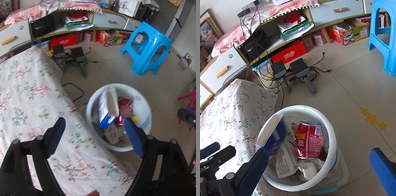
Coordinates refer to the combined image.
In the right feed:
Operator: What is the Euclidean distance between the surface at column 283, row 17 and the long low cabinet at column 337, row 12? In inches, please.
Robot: Going straight from the surface at column 283, row 17 to the long low cabinet at column 337, row 12 covers 16.3 inches.
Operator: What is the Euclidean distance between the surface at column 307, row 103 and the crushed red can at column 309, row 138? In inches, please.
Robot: Going straight from the surface at column 307, row 103 to the crushed red can at column 309, row 138 covers 16.5 inches.
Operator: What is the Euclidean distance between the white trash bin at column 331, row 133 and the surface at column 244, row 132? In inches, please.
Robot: Going straight from the white trash bin at column 331, row 133 to the surface at column 244, row 132 covers 8.7 inches.
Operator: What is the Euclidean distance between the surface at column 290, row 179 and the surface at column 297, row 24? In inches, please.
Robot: Going straight from the surface at column 290, row 179 to the surface at column 297, row 24 covers 35.1 inches.
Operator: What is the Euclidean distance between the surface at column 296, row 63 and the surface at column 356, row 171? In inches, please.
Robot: Going straight from the surface at column 296, row 63 to the surface at column 356, row 171 covers 25.1 inches.
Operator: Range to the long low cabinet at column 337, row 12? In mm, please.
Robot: The distance between the lens and the long low cabinet at column 337, row 12 is 761 millimetres.
